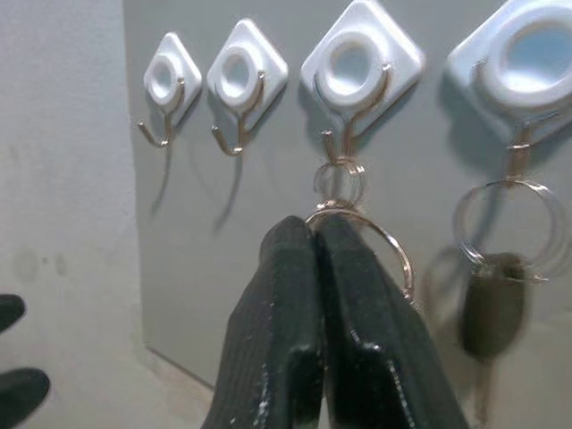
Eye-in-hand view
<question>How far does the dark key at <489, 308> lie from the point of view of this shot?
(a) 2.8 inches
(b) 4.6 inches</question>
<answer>(b)</answer>
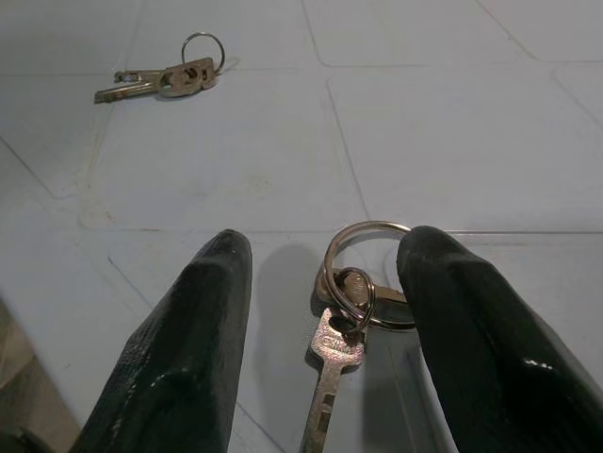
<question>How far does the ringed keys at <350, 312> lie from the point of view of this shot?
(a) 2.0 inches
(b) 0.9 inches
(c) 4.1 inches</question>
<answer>(c)</answer>
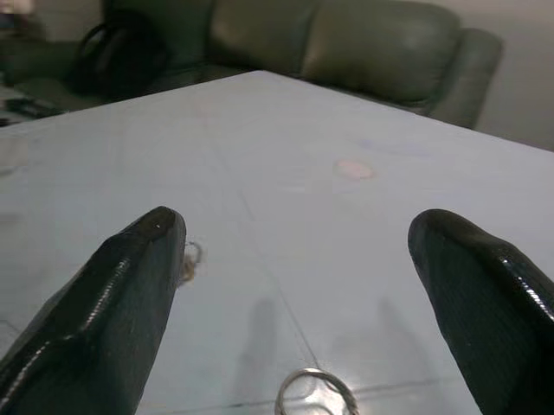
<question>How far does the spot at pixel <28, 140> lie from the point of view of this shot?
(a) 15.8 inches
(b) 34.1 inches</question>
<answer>(a)</answer>
